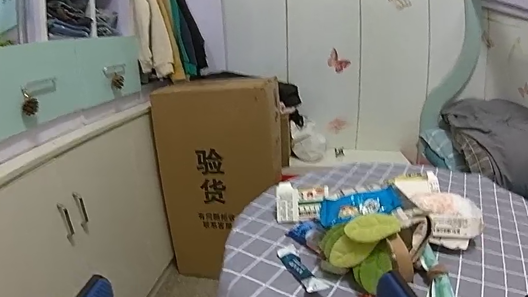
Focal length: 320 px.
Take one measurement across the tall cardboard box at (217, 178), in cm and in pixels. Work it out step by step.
Real span: about 46.5 cm
Edges: (162, 183), (280, 173)
Span in pixels = sqrt((280 - 162)^2 + (183 - 173)^2) = 118 px
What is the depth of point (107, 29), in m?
1.056
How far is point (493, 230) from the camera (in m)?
0.376
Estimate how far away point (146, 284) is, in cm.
120.4
